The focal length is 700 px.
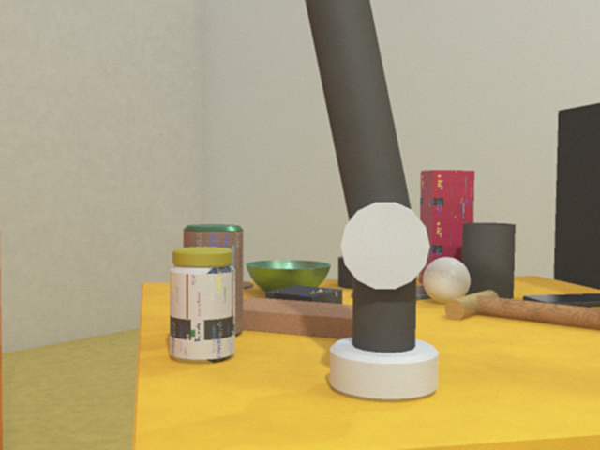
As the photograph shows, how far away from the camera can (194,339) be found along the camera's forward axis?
2.110ft

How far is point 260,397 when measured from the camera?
550 mm

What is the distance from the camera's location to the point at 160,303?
3.257 feet

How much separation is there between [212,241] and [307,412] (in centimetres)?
28.0

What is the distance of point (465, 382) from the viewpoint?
0.599 m

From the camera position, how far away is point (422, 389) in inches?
21.40

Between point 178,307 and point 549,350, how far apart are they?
380mm

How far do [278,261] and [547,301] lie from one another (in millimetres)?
422

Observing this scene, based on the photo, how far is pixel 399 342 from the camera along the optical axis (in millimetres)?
554

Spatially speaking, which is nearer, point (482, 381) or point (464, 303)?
point (482, 381)

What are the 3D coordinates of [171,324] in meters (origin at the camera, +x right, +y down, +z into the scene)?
(-0.121, 0.094, 0.660)

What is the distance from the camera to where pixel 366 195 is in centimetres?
54.9

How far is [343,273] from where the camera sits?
1163mm

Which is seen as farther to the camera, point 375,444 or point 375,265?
point 375,265

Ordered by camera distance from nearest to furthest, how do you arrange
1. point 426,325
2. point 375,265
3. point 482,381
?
point 375,265, point 482,381, point 426,325

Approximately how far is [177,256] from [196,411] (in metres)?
0.178

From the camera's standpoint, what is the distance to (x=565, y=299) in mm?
1009

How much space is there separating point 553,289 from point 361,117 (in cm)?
75.7

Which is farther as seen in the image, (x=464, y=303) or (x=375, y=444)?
(x=464, y=303)

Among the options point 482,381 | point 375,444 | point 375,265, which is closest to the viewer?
point 375,444

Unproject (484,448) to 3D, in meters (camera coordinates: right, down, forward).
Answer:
(0.121, 0.147, 0.460)

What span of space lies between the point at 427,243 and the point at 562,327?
1.293ft

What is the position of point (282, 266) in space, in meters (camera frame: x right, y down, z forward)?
(-0.029, 0.069, 1.155)
